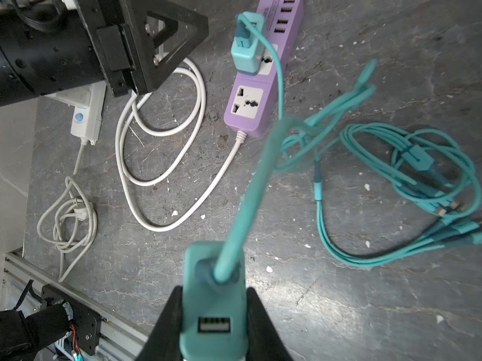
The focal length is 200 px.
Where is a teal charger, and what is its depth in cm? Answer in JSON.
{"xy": [213, 334], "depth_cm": 7.5}
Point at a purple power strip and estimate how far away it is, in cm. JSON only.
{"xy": [281, 13], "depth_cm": 23.6}
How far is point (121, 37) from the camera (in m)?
0.15
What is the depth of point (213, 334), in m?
0.07
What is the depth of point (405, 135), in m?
0.20
